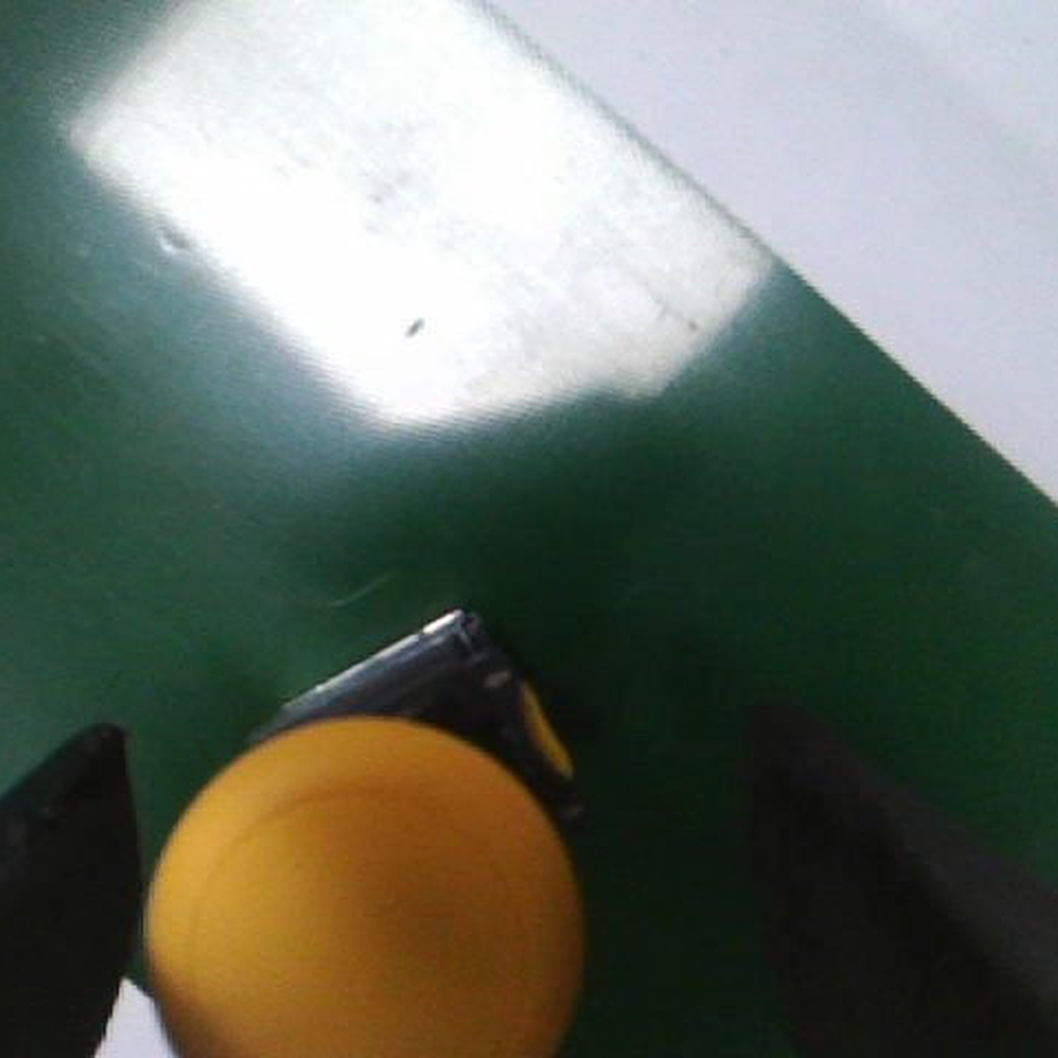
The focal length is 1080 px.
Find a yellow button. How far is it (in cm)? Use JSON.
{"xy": [364, 893], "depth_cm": 9.3}
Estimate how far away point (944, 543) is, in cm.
16.0
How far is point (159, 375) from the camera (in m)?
0.166
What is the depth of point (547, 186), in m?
0.163
